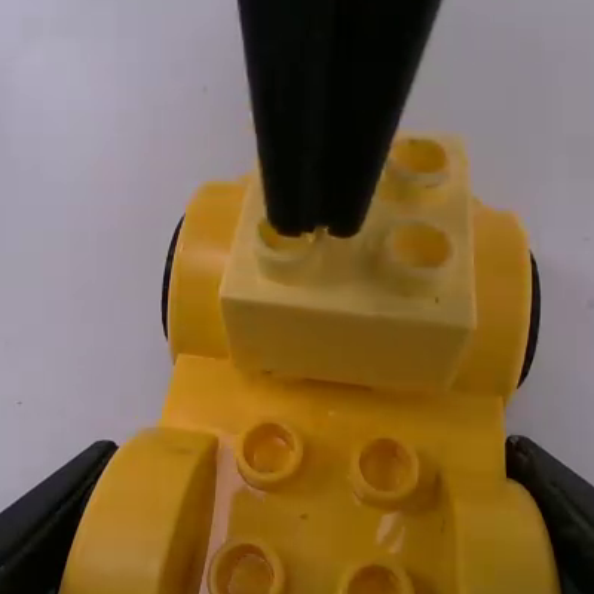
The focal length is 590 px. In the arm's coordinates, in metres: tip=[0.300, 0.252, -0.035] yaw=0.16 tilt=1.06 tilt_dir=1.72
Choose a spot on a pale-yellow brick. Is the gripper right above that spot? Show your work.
Pale-yellow brick: pixel (349, 339)
Spot straight below the gripper: (310, 472)
Gap right in the picture ≈ 0.006 m
Gap up in the picture ≈ 0.009 m
Picture right, in the arm's axes = (cos(yaw), sin(yaw)) = (cos(0.16), sin(0.16)) = (0.987, 0.159)
Picture up, in the arm's axes = (-sin(yaw), cos(yaw)) = (-0.159, 0.987)
Move = gap right × picture right + gap up × picture up = 0.006 × (0.987, 0.159) + 0.009 × (-0.159, 0.987) = (0.004, 0.010) m
Target = tip + move = (0.300, 0.252) + (0.004, 0.010) = (0.304, 0.262) m
Distance to move = √(0.004² + 0.010²) = 0.011 m
Lined up (within 0.02 m)? 0.011 < 0.02, so yes
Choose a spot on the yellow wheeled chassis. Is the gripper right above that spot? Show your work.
Yellow wheeled chassis: pixel (327, 409)
Spot straight below the gripper: (310, 472)
Gap right in the picture ≈ 0.003 m
Gap up in the picture ≈ 0.006 m
Picture right, in the arm's axes = (cos(yaw), sin(yaw)) = (cos(0.16), sin(0.16)) = (0.987, 0.159)
Picture up, in the arm's axes = (-sin(yaw), cos(yaw)) = (-0.159, 0.987)
Move = gap right × picture right + gap up × picture up = 0.003 × (0.987, 0.159) + 0.006 × (-0.159, 0.987) = (0.002, 0.006) m
Target = tip + move = (0.300, 0.252) + (0.002, 0.006) = (0.302, 0.258) m
Distance to move = √(0.002² + 0.006²) = 0.006 m
Lined up (within 0.02 m)? 0.006 < 0.02, so yes
